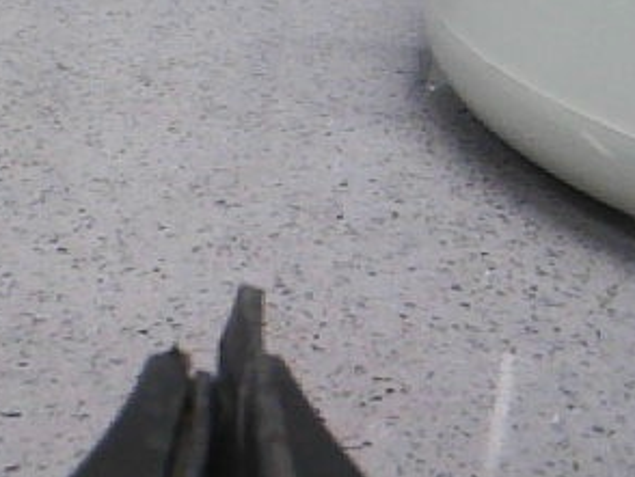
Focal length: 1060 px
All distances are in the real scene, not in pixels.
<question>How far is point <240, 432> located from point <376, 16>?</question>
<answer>About 0.362 metres</answer>
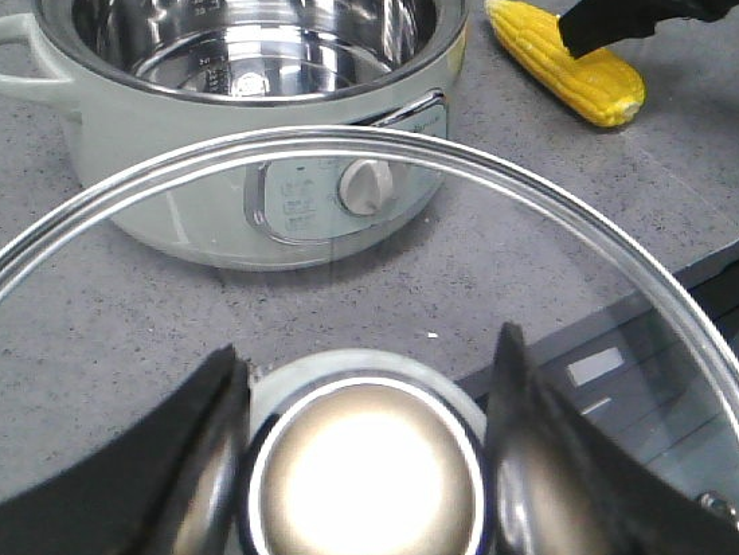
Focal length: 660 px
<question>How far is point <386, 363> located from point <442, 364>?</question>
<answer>About 0.258 metres</answer>
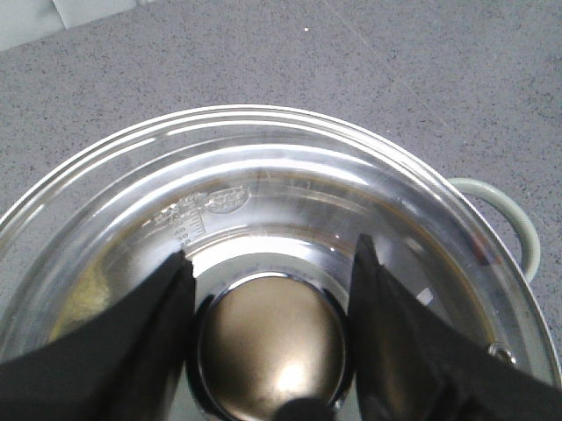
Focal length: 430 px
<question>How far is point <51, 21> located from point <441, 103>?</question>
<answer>About 0.422 metres</answer>
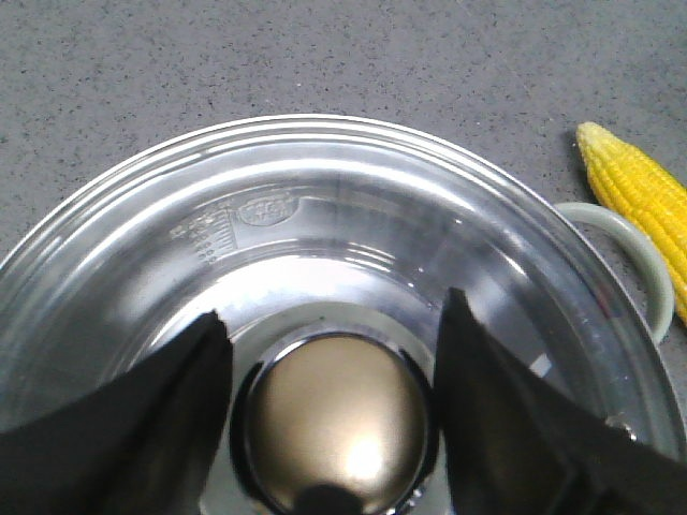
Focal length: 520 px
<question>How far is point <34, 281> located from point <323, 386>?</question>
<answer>About 0.133 metres</answer>
